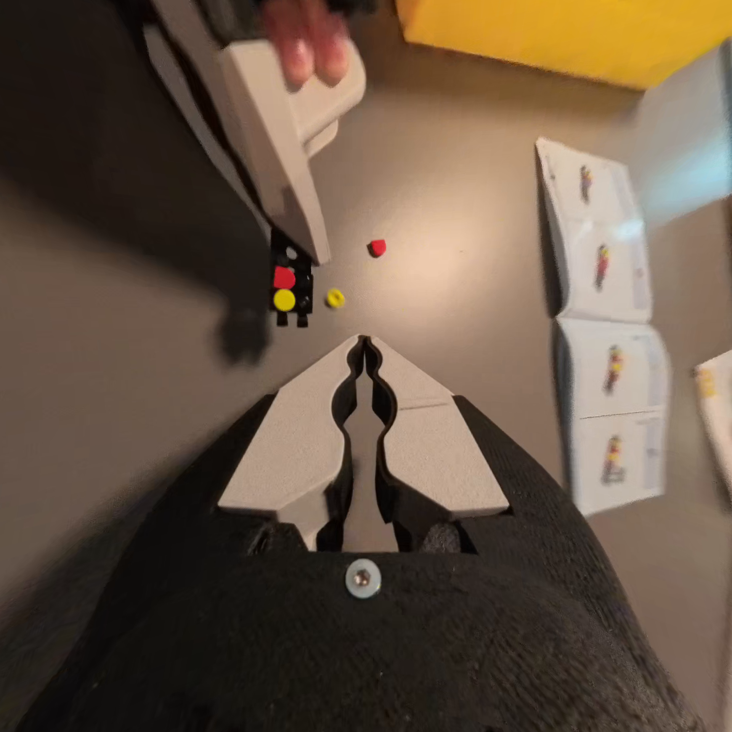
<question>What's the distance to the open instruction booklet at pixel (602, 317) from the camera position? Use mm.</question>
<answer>Somewhere near 225 mm.</answer>
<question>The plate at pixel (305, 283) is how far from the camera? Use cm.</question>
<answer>Roughly 12.1 cm from the viewpoint.</answer>
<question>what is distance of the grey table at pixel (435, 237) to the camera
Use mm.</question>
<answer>About 183 mm from the camera.</answer>
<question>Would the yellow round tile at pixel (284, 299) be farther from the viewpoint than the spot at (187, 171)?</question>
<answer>no</answer>
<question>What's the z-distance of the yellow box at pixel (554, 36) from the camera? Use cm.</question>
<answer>The depth is 20.1 cm.</answer>
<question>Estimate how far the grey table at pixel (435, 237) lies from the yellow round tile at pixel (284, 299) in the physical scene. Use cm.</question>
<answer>Estimated: 11.1 cm.</answer>
